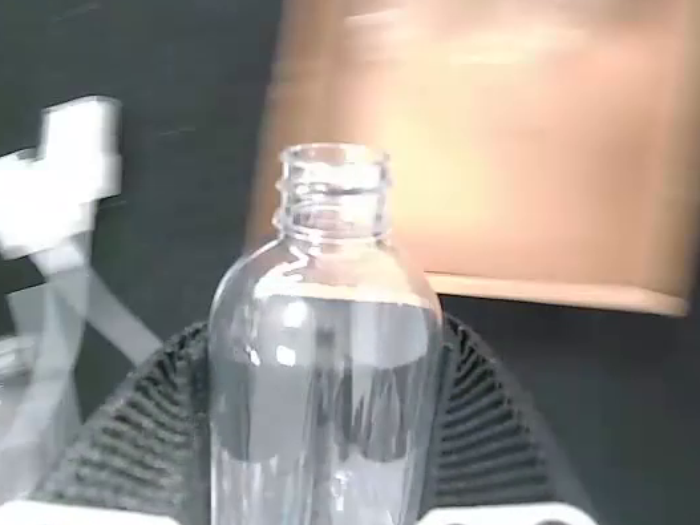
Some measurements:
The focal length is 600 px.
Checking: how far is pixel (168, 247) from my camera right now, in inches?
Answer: 10.9in
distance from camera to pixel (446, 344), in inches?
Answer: 4.7in
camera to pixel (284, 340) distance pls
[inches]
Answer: 4.2in
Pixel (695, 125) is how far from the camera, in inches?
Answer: 11.0in
